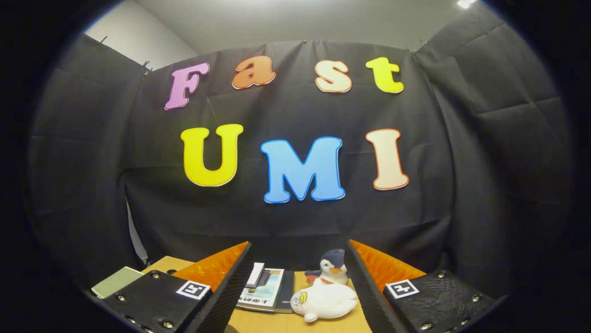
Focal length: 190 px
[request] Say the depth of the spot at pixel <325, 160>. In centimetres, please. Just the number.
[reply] 82.0
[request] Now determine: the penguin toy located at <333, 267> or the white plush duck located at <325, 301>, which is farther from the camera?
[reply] penguin toy
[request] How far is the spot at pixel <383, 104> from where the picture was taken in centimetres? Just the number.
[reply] 83.9
